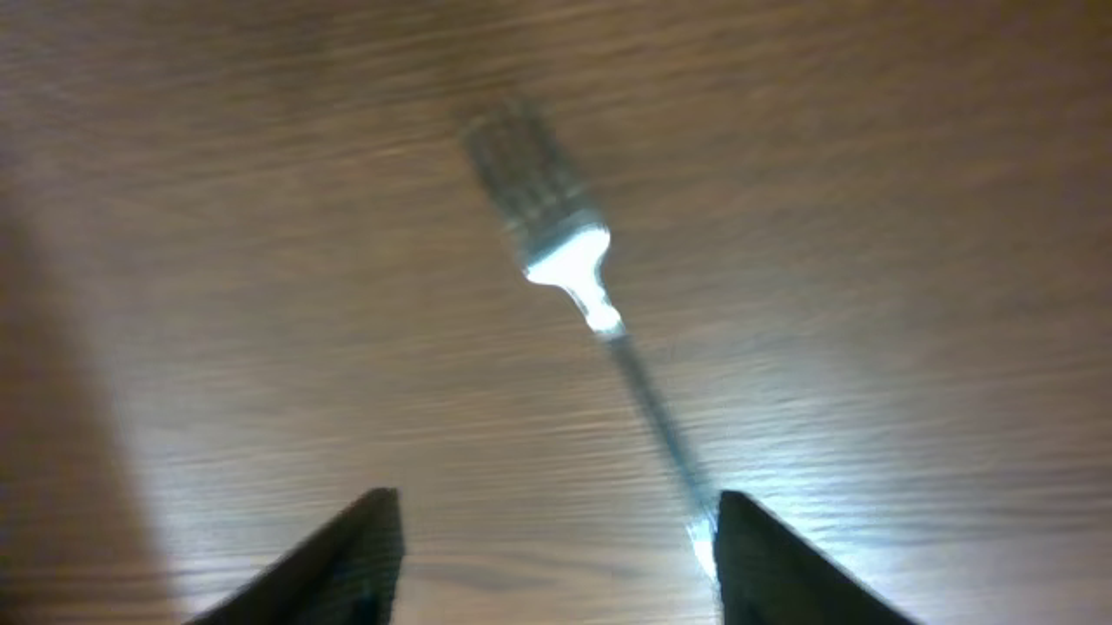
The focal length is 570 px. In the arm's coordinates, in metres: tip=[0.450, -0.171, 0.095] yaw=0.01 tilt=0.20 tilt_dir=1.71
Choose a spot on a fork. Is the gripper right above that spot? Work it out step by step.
Fork: at (534, 184)
Spot straight below the gripper: (560, 343)
Offset right in the picture: about -0.008 m
Offset up in the picture: about 0.053 m
Picture right, in the arm's axes = (cos(yaw), sin(yaw)) = (cos(0.01), sin(0.01)) = (1.000, 0.010)
Picture up, in the arm's axes = (-sin(yaw), cos(yaw)) = (-0.010, 1.000)
Move = offset right * picture right + offset up * picture up = -0.008 * (1.000, 0.010) + 0.053 * (-0.010, 1.000) = (-0.009, 0.053) m
Target = tip + move = (0.450, -0.171) + (-0.009, 0.053) = (0.441, -0.118) m
Distance to move = sqrt((-0.009)^2 + 0.053^2) = 0.054 m
Lined up (within 0.02 m)? 0.054 >= 0.02, so no
